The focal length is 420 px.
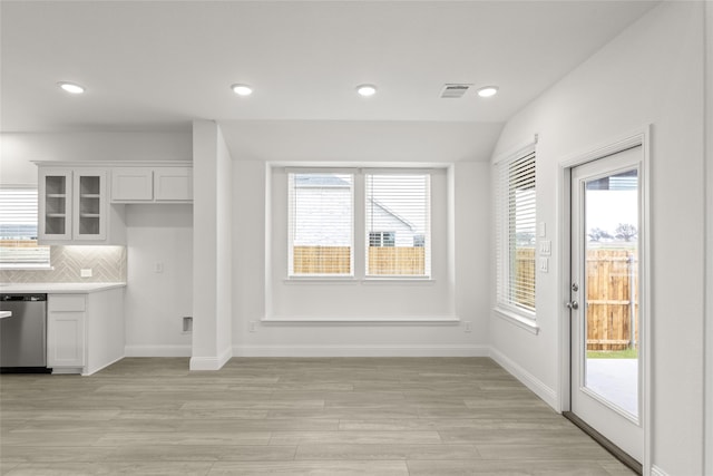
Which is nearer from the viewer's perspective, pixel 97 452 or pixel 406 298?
pixel 97 452

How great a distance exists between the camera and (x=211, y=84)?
11.6ft

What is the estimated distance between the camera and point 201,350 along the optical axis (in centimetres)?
454

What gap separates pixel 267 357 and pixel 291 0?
3902 millimetres

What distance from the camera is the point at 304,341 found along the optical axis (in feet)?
16.7

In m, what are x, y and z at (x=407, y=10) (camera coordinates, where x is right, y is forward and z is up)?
(0.30, 2.45, 1.33)

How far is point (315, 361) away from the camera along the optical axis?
192 inches

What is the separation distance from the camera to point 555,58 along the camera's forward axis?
9.95 ft

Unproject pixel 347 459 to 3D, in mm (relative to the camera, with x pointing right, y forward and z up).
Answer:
(-60, 2650, -1400)

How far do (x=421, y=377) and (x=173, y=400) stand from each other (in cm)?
235

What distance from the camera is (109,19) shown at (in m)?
2.55

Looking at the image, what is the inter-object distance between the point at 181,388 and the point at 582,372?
3.50 m

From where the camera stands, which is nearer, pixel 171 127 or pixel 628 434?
pixel 628 434

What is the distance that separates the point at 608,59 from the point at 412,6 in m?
1.42

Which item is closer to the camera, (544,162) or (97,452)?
(97,452)

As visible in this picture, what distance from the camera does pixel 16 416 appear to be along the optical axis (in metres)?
3.36

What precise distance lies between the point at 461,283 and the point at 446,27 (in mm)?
3216

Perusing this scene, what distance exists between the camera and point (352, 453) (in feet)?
8.96

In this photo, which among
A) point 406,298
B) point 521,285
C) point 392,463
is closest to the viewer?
point 392,463

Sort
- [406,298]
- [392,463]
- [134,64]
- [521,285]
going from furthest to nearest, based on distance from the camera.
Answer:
[406,298]
[521,285]
[134,64]
[392,463]

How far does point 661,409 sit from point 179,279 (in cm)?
474

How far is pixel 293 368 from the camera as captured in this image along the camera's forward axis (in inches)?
181

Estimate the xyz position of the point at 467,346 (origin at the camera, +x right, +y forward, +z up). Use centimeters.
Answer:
(135, 512, -132)
